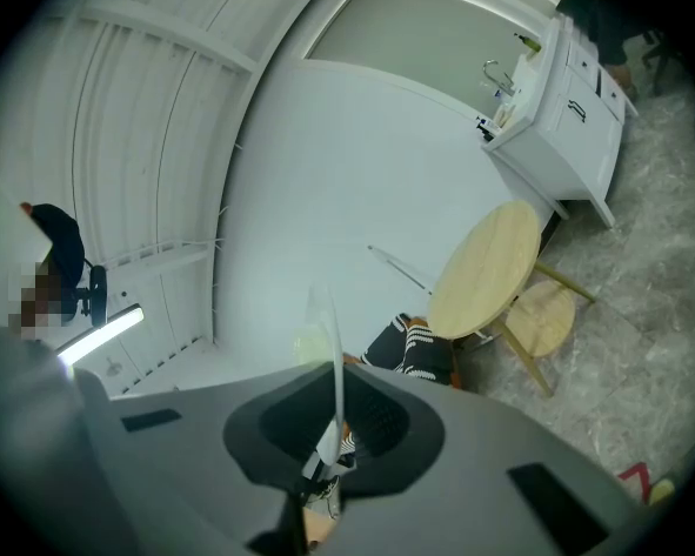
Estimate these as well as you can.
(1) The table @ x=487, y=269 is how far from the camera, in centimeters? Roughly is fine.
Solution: 48 centimeters
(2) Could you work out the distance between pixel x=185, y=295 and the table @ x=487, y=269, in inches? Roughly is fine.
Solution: 115 inches
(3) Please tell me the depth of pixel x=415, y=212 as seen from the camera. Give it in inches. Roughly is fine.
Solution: 44 inches
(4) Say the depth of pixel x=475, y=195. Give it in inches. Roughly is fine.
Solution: 38 inches
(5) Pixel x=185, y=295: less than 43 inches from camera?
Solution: no
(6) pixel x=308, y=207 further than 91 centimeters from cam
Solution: yes
